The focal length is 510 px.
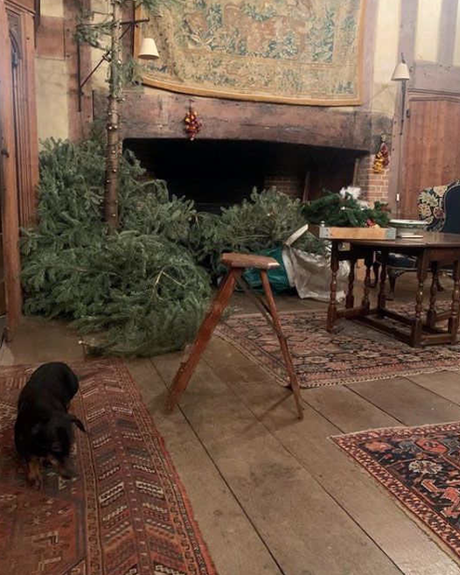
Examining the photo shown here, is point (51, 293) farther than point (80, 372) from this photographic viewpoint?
Yes

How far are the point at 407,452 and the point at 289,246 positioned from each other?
117 inches

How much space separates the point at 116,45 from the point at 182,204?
1340 mm

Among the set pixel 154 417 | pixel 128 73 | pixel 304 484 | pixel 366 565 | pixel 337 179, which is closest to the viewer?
pixel 366 565

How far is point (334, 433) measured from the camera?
214cm

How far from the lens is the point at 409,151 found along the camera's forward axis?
659cm

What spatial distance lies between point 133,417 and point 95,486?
52 cm

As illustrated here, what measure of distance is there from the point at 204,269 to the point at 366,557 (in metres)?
3.28

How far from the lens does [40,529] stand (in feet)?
4.85

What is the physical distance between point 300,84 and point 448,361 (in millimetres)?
3773

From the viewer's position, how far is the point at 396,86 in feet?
20.4

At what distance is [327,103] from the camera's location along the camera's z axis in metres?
5.77

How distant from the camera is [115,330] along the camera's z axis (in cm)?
322

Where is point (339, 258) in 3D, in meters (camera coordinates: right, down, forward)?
(0.79, -0.21, 3.64)

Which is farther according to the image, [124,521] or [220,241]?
[220,241]

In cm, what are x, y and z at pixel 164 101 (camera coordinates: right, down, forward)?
(-66, -187, 507)

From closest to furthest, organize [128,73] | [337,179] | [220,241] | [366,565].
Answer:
[366,565] → [128,73] → [220,241] → [337,179]

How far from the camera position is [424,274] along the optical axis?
10.4 feet

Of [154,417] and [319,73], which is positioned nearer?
[154,417]

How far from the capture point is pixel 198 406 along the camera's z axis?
2.38 meters

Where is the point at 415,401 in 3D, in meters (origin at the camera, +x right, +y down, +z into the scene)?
(0.90, 0.55, 2.49)

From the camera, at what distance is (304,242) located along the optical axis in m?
4.86

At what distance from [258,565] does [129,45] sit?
4735 millimetres
